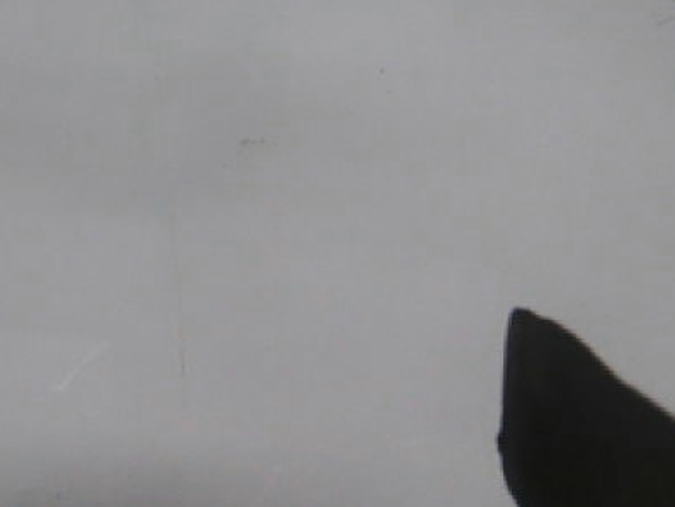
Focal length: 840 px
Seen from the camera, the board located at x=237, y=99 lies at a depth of 30.3 centimeters.
